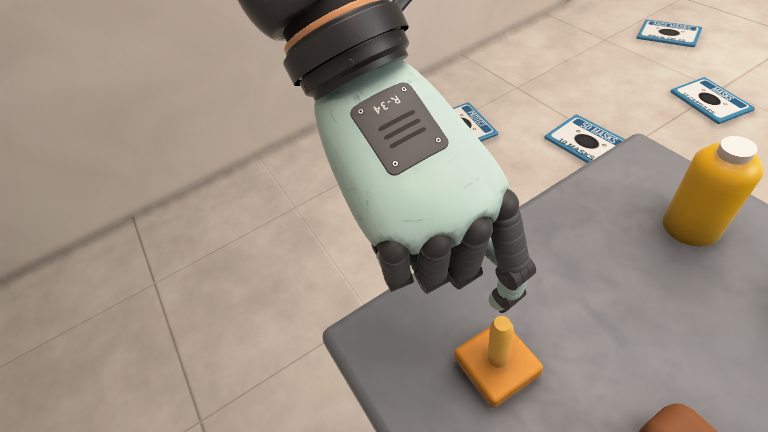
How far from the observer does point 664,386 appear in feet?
1.108

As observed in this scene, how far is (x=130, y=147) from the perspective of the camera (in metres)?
1.483

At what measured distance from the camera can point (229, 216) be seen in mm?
1572

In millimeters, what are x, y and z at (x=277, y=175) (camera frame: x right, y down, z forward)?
(-393, -149, 1675)

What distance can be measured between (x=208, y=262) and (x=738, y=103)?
6.121ft

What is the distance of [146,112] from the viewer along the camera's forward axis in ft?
4.736

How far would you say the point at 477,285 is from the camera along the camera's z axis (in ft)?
1.359

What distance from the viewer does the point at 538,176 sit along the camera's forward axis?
1.496 metres

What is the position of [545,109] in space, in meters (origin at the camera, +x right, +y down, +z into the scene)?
(0.608, -0.401, 1.708)

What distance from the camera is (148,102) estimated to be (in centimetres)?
142.9

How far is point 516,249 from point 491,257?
36 mm

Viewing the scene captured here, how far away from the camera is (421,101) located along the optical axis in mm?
220

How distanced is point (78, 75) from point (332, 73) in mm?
1401

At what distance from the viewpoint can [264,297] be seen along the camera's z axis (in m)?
1.337

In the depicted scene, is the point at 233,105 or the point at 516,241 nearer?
the point at 516,241

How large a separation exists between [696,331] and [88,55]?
150.3cm

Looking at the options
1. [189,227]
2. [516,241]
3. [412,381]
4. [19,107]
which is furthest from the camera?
[189,227]

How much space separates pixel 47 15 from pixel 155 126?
40.7 cm

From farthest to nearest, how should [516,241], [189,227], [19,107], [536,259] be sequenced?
[189,227]
[19,107]
[536,259]
[516,241]

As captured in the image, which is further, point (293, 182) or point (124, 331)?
point (293, 182)

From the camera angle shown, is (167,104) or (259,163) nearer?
(167,104)

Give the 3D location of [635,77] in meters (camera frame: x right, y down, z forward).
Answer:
(0.973, -0.536, 1.757)

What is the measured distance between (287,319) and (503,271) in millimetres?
1117
